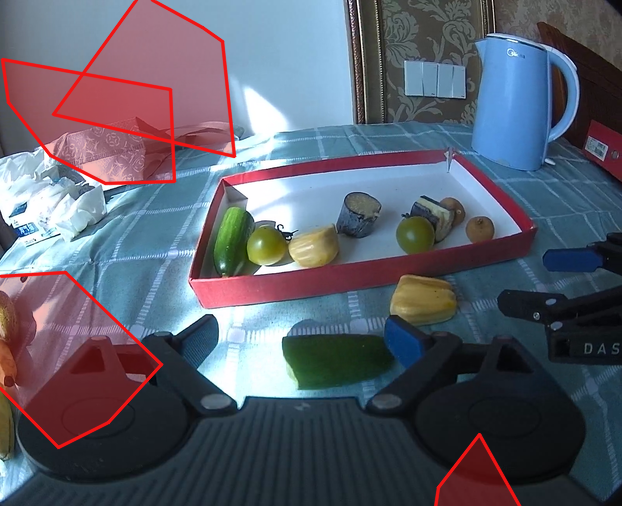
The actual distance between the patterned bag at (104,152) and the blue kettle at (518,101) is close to 73.1cm.
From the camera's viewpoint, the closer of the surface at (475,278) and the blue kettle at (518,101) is the surface at (475,278).
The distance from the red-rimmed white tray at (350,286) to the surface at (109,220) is 36.9cm.
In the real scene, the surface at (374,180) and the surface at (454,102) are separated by 48.1cm, point to point.
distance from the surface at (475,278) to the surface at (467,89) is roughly 63.1cm
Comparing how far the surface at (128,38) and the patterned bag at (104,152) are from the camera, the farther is the surface at (128,38).
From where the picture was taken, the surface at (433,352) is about 8.2cm away.
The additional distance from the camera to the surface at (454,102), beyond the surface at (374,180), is 24.9cm.
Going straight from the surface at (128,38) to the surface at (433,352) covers 89.4cm.
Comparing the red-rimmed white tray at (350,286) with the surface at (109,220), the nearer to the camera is the red-rimmed white tray at (350,286).
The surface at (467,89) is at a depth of 58.8cm.
